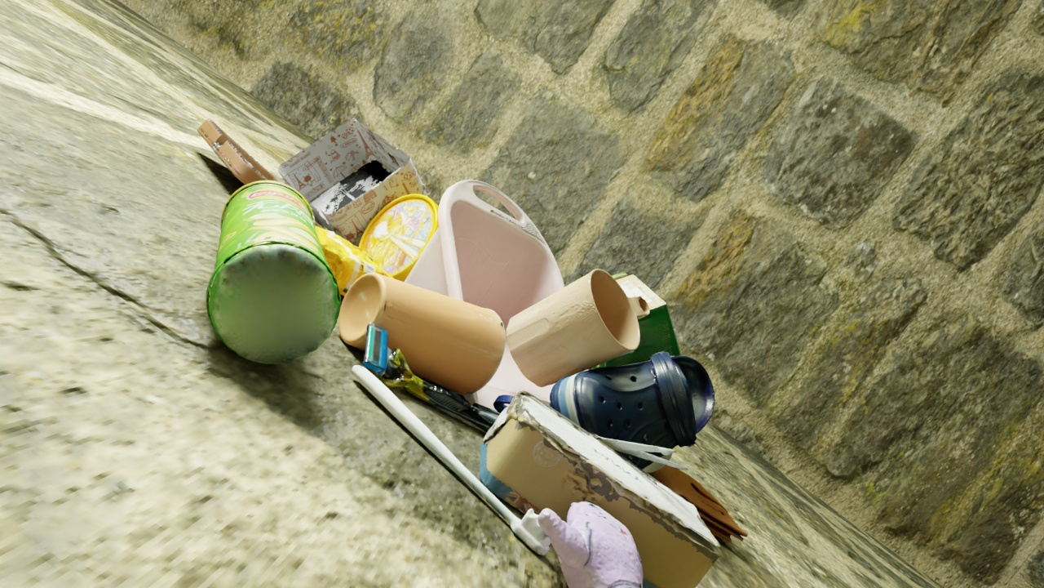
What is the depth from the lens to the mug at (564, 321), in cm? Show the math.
Edges: (515, 363), (629, 298)
True size across the line of sight ≈ 13.0 cm
Size in pixels = √((629 − 515)² + (363 − 298)²) = 131 px
Focal length ≈ 750 px
Depth = focal length × true size ÷ size in pixels = 750 × 13.0 ÷ 131 = 74.4 cm
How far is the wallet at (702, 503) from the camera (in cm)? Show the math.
Edges: (664, 467), (740, 539)
True size across the line of sight ≈ 12.0 cm
Size in pixels = √((740 − 664)² + (539 − 467)²) = 105 px
Depth = focal length × true size ÷ size in pixels = 750 × 12.0 ÷ 105 = 85.7 cm
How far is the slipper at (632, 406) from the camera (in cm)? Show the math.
Edges: (555, 382), (713, 409)
True size across the line of sight ≈ 15.5 cm
Size in pixels = √((713 − 555)² + (409 − 382)²) = 160 px
Depth = focal length × true size ÷ size in pixels = 750 × 15.5 ÷ 160 = 72.7 cm
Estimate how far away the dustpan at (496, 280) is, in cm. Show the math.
Edges: (439, 199), (549, 389)
True size across the line of sight ≈ 23.0 cm
Size in pixels = √((549 − 439)² + (389 − 199)²) = 220 px
Depth = focal length × true size ÷ size in pixels = 750 × 23.0 ÷ 220 = 78.4 cm
